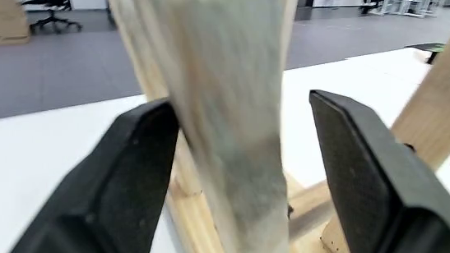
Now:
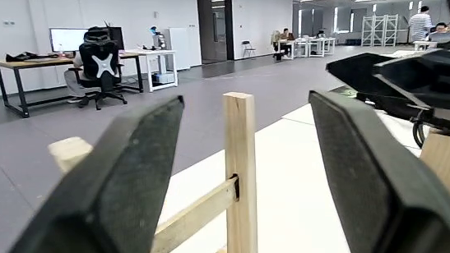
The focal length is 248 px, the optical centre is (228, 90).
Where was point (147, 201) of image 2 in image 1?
on the gripper
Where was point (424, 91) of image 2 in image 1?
moved
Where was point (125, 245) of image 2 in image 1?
on the gripper
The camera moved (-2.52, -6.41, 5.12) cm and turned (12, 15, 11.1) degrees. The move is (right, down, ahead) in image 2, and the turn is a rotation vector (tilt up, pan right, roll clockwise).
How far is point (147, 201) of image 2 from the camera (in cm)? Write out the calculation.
Same point in image 1: it moves with the camera, so can't triangulate
Estimated depth: about 7.0 cm
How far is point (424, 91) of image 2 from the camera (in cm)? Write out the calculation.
Same point in image 1: it moved, so can't triangulate
Estimated depth: about 14.9 cm
